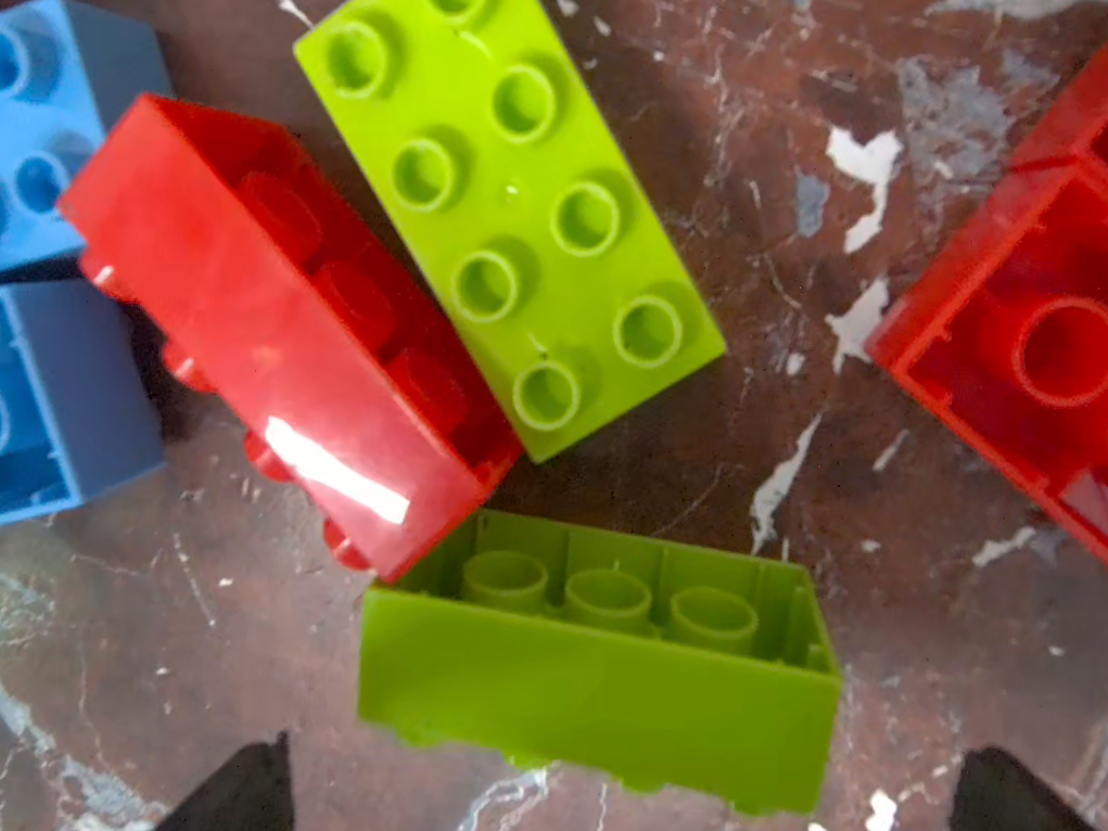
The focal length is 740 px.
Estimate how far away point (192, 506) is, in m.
0.134
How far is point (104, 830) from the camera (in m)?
0.150
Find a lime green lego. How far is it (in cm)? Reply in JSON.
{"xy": [440, 69], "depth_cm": 9.8}
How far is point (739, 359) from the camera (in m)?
0.119
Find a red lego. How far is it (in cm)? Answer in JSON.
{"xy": [303, 327], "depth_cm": 9.4}
